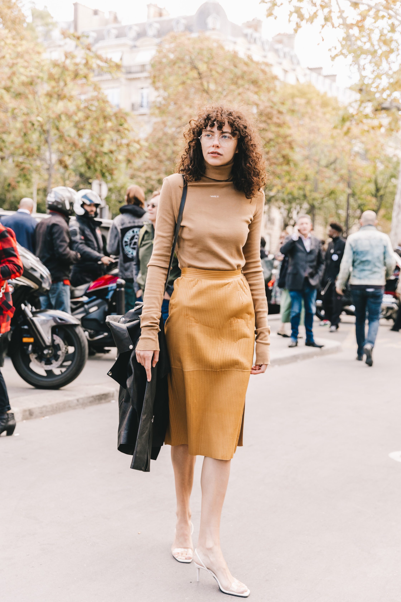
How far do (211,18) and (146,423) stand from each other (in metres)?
66.2

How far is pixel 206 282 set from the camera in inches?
113

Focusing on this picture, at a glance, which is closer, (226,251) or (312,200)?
(226,251)

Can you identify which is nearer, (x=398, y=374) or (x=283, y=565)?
(x=283, y=565)

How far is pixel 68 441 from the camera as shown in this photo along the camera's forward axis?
16.5 ft

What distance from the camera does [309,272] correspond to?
10023 mm

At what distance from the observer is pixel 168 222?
290cm

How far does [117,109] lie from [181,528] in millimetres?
18198

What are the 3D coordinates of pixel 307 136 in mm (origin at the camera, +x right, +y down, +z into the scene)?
(6465, -9977, 40000)

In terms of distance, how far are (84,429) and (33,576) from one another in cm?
250

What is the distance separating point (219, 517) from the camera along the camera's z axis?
9.50 ft

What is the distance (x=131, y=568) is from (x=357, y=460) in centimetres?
234

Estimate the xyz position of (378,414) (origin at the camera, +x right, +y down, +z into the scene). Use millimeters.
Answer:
(1696, 1085, 6301)

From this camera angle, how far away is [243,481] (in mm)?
4305

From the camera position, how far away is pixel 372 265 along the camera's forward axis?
923 centimetres

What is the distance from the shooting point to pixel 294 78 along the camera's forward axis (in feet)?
240

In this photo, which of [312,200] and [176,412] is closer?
[176,412]

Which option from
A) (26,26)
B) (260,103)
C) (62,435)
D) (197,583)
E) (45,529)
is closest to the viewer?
(197,583)

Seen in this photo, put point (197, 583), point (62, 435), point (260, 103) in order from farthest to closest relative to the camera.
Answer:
point (260, 103) → point (62, 435) → point (197, 583)

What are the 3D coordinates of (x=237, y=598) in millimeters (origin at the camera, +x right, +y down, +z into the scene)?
(157, 1252, 2785)

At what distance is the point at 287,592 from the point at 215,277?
1.40 metres

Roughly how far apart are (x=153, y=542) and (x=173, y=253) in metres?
1.47

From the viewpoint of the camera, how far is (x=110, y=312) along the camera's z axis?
8.30 metres
